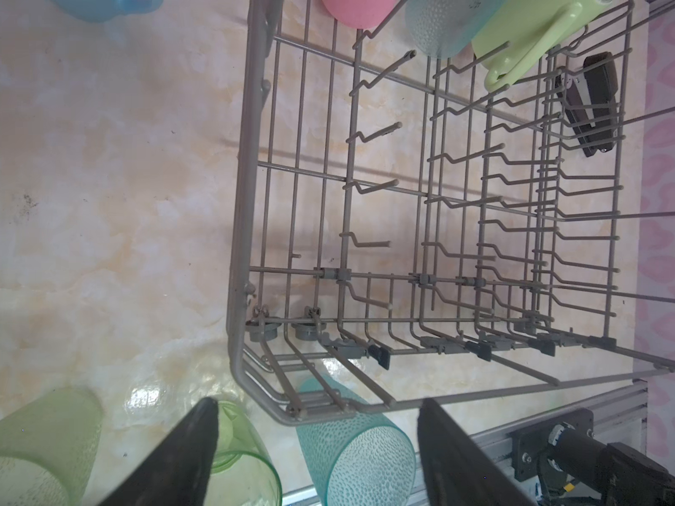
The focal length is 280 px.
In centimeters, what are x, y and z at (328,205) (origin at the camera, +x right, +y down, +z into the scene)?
(-1.2, -4.8, 30.7)

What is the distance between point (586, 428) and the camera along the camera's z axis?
21.01 inches

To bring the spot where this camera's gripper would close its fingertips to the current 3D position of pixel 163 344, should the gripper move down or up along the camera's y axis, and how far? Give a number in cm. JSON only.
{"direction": "down", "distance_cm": 2.7}

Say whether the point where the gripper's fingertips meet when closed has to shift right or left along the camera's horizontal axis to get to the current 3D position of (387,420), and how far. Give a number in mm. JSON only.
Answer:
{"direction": "right", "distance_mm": 46}

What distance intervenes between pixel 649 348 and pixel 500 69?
0.69 m

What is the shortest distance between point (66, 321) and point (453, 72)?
19.07 inches

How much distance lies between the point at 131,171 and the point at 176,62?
101mm

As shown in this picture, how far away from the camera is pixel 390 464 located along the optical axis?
8.42 inches

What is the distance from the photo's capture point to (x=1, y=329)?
0.20 metres

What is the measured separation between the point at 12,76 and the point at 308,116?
0.24 m

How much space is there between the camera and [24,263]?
0.658 feet

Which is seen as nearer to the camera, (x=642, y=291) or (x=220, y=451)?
(x=220, y=451)

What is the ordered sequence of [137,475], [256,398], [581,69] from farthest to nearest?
[581,69], [256,398], [137,475]

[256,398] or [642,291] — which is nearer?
[256,398]

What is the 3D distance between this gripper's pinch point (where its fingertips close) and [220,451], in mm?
139

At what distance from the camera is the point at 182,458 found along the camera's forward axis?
0.222ft

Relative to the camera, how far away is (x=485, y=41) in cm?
32.6

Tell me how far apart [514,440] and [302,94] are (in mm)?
548

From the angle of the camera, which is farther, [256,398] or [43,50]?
[43,50]

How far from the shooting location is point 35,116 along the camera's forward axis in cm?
20.1

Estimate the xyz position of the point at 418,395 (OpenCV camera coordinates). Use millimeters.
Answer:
(103, 173, 377)

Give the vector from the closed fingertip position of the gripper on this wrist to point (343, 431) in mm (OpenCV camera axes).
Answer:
(12, 75, 120)

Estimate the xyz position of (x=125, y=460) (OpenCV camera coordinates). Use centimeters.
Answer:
(-18.8, 17.2, 23.4)

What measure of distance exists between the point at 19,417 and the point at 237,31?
1.086ft

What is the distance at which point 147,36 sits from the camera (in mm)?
233

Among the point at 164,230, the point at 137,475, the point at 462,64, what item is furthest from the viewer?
the point at 462,64

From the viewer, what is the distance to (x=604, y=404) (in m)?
0.57
